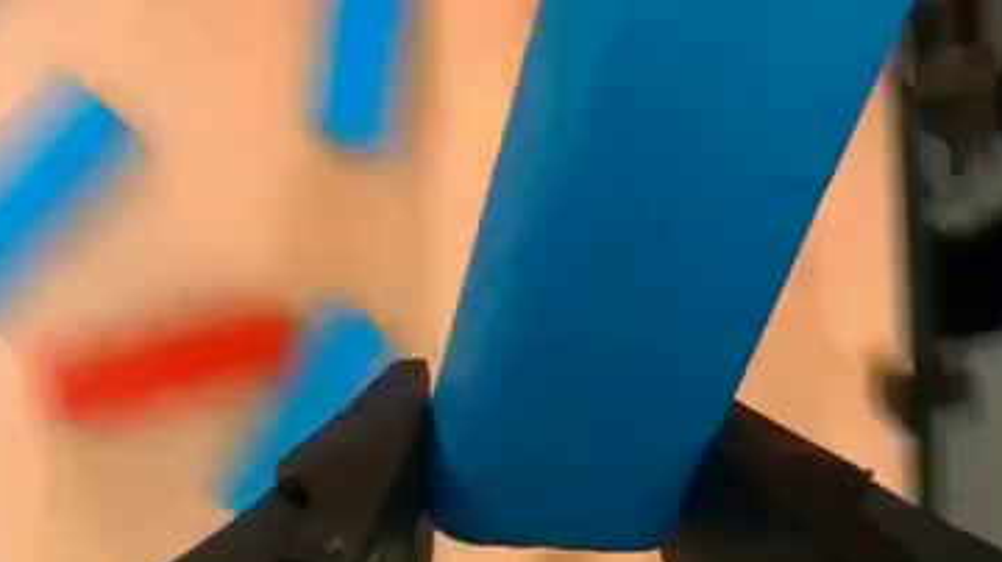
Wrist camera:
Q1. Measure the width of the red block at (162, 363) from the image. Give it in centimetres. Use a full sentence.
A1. The width of the red block at (162, 363) is 2.2 cm.

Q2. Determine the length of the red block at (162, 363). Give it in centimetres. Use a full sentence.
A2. Taking its longest dimension, the red block at (162, 363) measures about 7.7 cm.

